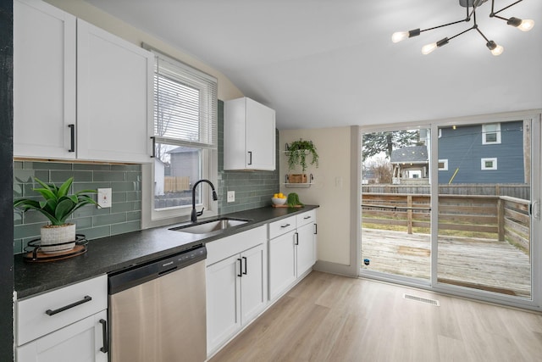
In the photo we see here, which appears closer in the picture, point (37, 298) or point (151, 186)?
point (37, 298)

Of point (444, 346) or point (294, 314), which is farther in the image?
point (294, 314)

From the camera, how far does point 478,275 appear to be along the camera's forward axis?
3.05m

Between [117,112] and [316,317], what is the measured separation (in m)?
2.35

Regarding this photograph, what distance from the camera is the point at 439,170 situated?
3.17 meters

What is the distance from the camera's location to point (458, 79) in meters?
2.46

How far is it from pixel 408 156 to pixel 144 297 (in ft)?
10.5

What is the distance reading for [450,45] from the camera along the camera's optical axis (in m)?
2.14

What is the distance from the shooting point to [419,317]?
2.55 meters

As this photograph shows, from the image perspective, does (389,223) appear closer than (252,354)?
No

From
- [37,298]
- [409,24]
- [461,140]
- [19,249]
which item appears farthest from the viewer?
[461,140]

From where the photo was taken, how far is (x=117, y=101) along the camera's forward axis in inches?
62.6

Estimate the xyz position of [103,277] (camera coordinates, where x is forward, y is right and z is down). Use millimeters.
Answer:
(1226, -757, 437)

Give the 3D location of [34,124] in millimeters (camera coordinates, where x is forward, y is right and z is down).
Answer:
(1227, -1072, -257)

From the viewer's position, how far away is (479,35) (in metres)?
2.01

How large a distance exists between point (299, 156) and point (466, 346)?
8.51 ft

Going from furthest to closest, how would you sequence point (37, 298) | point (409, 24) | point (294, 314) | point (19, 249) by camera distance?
point (294, 314)
point (409, 24)
point (19, 249)
point (37, 298)

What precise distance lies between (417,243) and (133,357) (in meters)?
3.29

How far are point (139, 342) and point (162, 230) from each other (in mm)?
835

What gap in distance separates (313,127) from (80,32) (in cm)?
284

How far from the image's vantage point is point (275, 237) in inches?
106

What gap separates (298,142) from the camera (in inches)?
148

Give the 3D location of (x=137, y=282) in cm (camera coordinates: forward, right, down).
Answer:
(135, -67, 51)
